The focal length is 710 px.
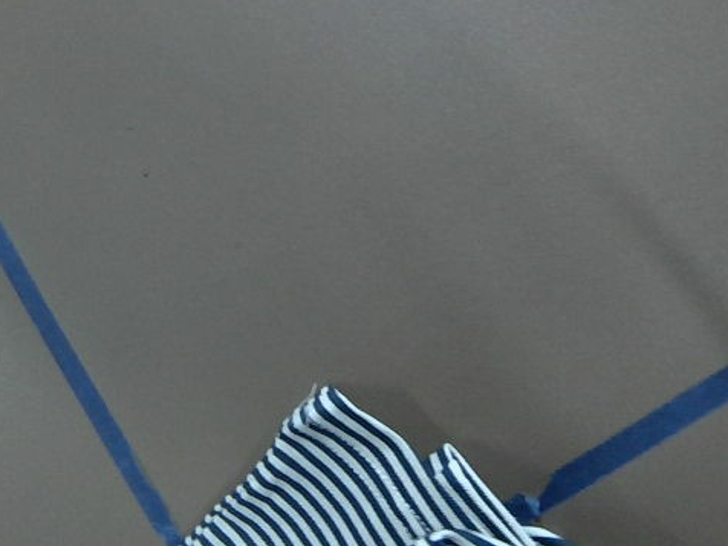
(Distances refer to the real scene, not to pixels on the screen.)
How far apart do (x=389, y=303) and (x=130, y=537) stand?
14.3 centimetres

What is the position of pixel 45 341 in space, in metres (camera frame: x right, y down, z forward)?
(-0.135, 0.029, 0.299)

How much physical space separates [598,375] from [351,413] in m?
0.087

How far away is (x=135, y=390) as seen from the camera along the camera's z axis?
288 mm

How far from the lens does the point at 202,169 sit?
28.1 centimetres

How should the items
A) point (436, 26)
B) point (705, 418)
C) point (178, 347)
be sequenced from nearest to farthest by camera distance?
1. point (705, 418)
2. point (436, 26)
3. point (178, 347)

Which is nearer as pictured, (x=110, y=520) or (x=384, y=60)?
(x=384, y=60)

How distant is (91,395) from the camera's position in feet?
0.961

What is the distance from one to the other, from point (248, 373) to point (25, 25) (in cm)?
18.2

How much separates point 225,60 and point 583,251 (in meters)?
0.156

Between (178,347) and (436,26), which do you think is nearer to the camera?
(436,26)

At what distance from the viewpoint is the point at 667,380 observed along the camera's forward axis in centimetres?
23.9

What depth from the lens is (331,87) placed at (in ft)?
0.880

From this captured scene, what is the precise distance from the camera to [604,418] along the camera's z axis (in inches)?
9.61

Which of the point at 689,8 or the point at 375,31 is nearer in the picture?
the point at 689,8

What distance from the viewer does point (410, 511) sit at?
0.250 m

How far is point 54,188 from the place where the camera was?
0.298 metres

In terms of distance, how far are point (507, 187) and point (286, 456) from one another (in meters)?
0.127

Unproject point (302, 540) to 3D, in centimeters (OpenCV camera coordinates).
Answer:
(-2.3, 9.9, 26.6)

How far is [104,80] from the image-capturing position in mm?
292

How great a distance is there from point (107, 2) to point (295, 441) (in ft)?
0.647

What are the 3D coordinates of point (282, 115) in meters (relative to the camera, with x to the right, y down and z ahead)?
(-0.032, -0.062, 0.273)

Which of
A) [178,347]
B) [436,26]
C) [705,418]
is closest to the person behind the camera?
[705,418]
